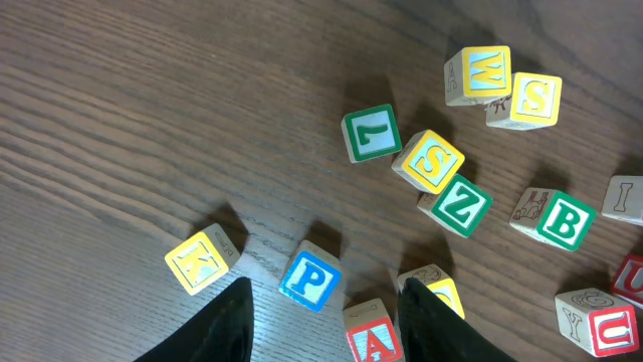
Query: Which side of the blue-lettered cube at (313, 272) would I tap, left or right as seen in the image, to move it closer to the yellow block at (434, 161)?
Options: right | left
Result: left
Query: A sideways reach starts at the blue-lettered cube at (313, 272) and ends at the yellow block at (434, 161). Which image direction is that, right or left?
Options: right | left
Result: right
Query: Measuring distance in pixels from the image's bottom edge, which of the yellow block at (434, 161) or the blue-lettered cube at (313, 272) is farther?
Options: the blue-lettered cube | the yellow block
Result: the yellow block
